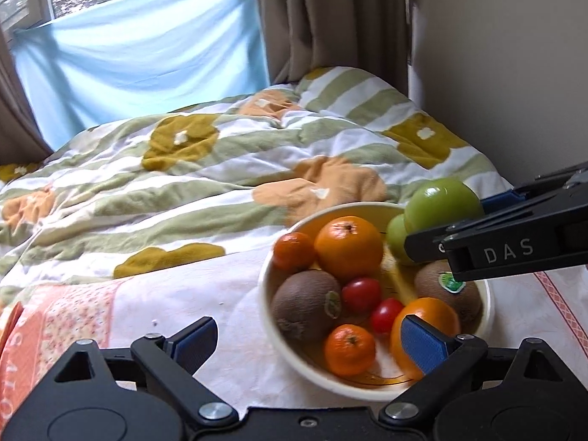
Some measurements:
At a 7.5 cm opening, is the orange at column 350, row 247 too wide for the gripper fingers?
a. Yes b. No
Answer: b. No
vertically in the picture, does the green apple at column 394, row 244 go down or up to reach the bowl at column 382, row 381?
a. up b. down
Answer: b. down
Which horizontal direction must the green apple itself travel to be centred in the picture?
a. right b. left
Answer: b. left
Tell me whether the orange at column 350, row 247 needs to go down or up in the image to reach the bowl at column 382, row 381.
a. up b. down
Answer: b. down
